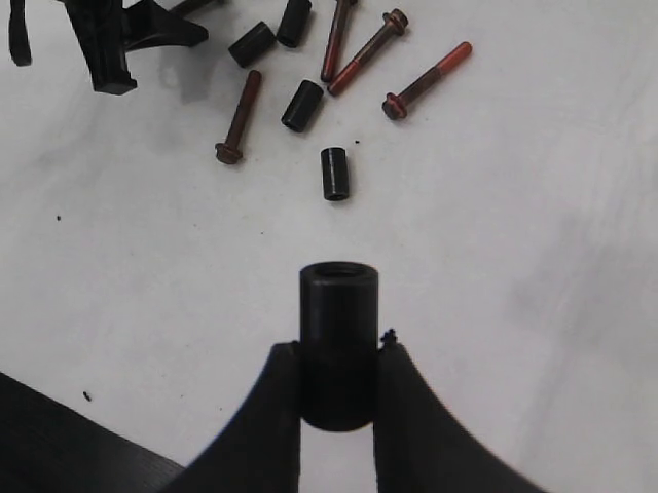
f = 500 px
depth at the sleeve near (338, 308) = 10.7 centimetres
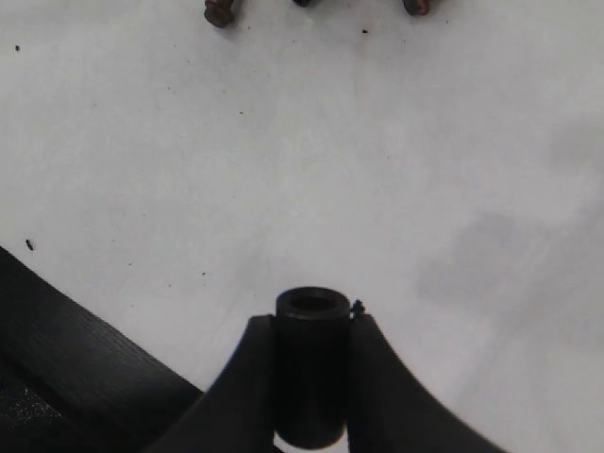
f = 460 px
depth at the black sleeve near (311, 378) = 10.4 centimetres
